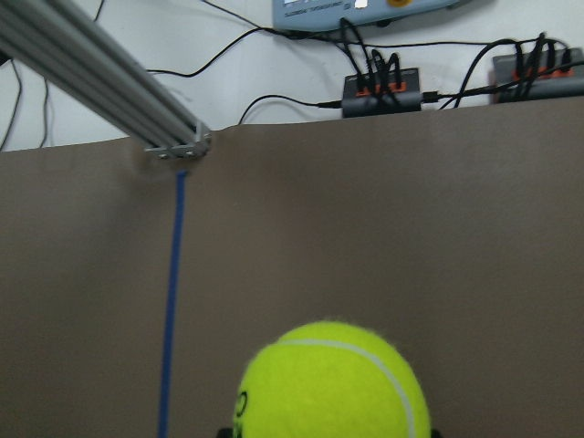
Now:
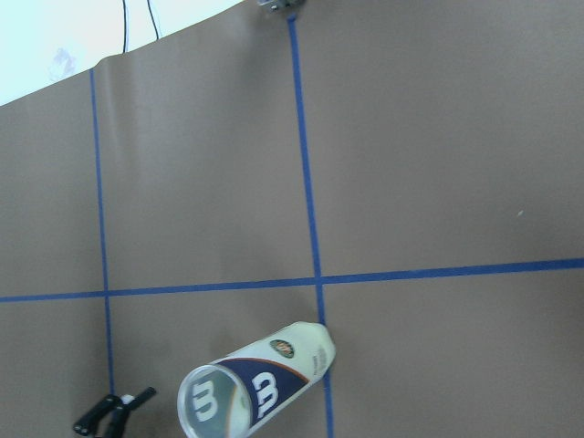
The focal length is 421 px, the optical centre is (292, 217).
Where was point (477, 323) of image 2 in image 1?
out of view
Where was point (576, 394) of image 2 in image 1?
out of view
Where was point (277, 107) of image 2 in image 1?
[140, 276]
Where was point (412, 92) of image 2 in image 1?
[306, 305]
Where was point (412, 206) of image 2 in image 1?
out of view
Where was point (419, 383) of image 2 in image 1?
out of view
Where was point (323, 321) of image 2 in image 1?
out of view
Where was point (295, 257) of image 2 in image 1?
out of view
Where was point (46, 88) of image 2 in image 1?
out of view
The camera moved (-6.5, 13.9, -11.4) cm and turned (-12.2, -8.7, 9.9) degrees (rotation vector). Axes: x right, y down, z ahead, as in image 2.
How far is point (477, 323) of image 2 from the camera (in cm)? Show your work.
Match in image 1: out of view, so can't triangulate
Estimated depth ≈ 46.6 cm
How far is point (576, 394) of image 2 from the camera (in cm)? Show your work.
Match in image 1: out of view, so can't triangulate
Estimated depth ≈ 42.4 cm
